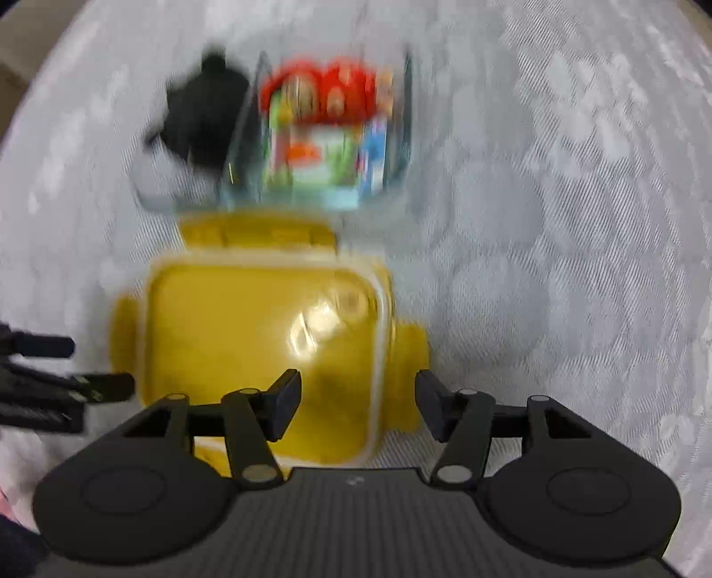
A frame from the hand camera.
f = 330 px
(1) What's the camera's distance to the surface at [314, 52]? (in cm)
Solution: approximately 24 centimeters
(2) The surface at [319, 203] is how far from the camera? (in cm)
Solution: approximately 20 centimeters
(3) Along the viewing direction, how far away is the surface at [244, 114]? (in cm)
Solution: approximately 18 centimeters
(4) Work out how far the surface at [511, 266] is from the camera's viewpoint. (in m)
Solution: approximately 0.20 meters
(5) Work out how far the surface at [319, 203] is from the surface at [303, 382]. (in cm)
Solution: approximately 11 centimeters
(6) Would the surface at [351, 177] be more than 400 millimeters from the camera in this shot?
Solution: no
